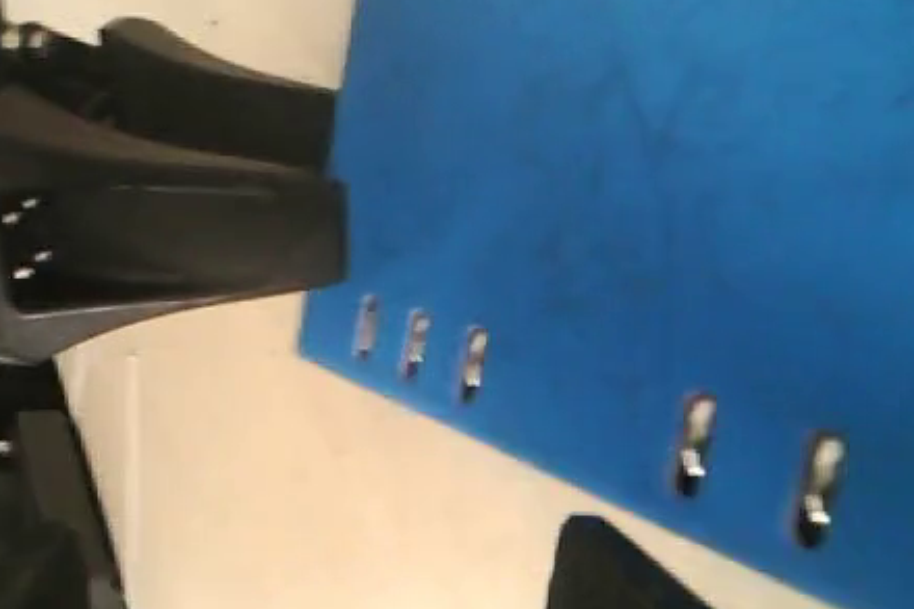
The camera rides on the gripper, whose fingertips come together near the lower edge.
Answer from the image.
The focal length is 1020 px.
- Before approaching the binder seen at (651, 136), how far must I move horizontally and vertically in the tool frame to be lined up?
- right 5.0 cm and up 4.4 cm
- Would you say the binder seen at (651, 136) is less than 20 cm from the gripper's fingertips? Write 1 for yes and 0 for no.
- 1
